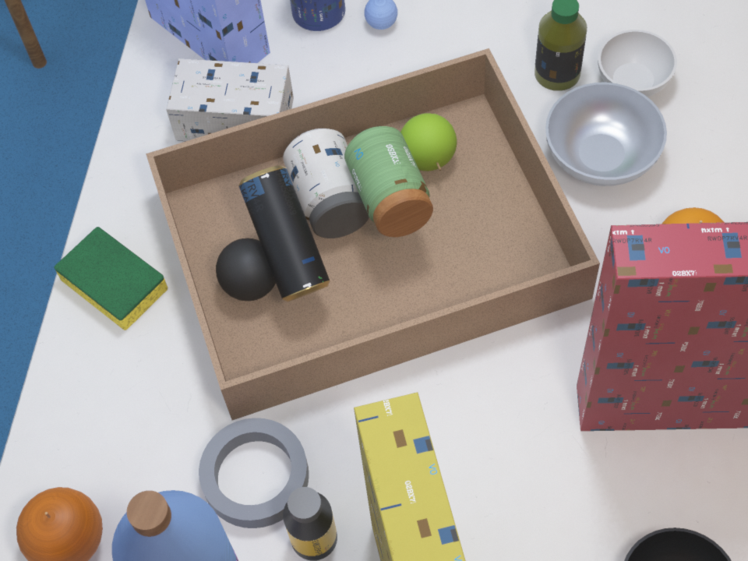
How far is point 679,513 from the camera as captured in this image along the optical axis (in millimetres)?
1220

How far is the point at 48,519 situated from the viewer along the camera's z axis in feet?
3.84

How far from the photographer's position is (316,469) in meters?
1.26

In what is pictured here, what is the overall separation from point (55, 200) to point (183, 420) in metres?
1.14

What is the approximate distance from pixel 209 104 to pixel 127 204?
0.15m

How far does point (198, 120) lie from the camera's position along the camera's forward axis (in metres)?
1.43

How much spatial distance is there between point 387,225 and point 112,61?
1.35m

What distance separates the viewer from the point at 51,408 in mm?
1308

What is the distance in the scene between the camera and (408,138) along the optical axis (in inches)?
54.50

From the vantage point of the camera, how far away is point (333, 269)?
1.37 meters

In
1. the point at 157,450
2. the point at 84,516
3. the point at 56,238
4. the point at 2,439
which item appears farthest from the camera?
the point at 56,238

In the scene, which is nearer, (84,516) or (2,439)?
(84,516)

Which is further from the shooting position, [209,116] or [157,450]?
[209,116]

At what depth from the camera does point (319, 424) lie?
50.58 inches

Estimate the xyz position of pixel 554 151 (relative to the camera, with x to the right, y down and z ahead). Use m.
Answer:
(0.197, -0.141, 1.379)

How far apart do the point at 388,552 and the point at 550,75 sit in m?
0.69

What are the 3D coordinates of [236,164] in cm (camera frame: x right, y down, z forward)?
(-15.6, -13.2, 142.9)
